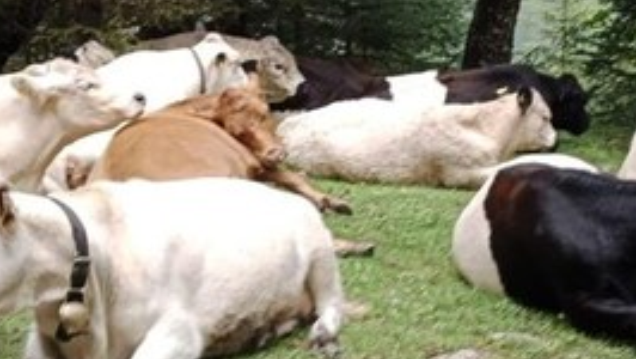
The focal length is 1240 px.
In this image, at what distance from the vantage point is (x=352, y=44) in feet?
54.3

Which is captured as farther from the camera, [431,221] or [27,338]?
[431,221]

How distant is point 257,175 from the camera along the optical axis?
8.91 metres

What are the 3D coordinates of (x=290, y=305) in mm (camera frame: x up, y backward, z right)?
(-630, -6300, -142)

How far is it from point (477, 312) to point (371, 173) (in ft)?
14.1

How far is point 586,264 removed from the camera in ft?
21.7

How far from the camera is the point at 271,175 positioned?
908 cm

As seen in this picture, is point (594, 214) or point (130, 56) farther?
point (130, 56)

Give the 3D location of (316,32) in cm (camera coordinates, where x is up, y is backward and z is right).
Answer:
(194, -1632, -2)

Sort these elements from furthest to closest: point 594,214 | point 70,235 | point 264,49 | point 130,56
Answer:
1. point 264,49
2. point 130,56
3. point 594,214
4. point 70,235

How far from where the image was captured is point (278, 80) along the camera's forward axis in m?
13.5

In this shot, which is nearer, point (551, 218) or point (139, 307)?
point (139, 307)

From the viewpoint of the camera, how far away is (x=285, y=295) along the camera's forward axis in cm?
622

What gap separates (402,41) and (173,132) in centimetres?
902

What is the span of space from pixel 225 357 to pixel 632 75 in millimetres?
11963

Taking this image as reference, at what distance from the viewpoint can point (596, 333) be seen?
6518mm

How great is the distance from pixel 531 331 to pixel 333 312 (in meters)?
1.06

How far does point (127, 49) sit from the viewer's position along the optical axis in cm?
1310

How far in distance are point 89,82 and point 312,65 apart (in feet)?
19.6

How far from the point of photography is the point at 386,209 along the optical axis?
9607 mm

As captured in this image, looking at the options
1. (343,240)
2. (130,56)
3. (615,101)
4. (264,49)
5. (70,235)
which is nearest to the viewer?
(70,235)

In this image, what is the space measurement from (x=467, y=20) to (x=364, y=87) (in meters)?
5.10

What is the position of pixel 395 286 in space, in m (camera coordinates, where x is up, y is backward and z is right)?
(-0.62, -7.37, 0.45)
